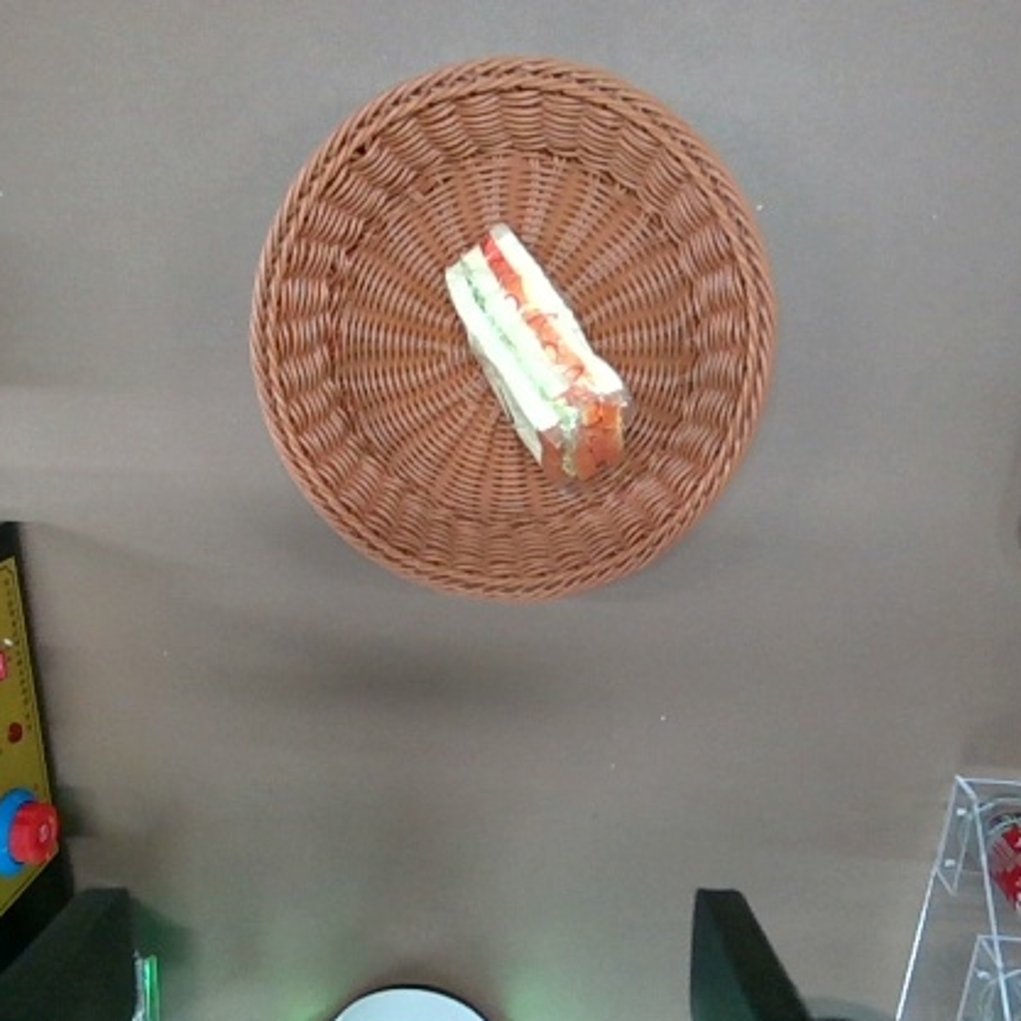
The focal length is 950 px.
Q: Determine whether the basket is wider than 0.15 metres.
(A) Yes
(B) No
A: A
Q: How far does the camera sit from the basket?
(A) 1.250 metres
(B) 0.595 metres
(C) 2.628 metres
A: B
